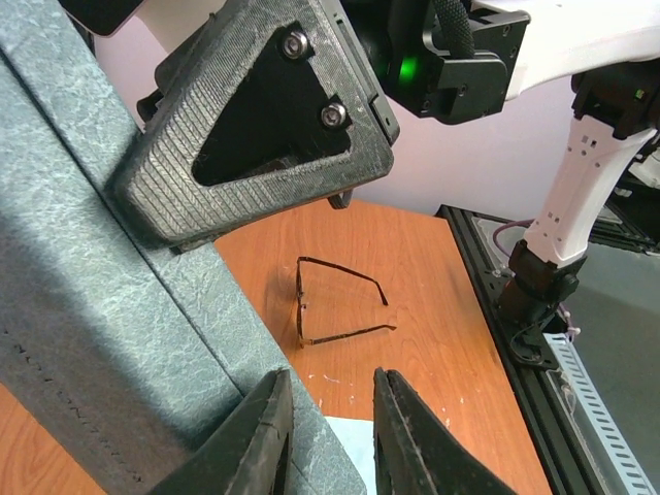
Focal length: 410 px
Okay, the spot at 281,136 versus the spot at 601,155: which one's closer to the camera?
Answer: The spot at 281,136
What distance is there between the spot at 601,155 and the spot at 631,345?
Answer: Approx. 41.4 centimetres
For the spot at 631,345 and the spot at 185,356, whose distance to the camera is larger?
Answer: The spot at 631,345
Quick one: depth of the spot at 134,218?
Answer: Approx. 7.8 centimetres
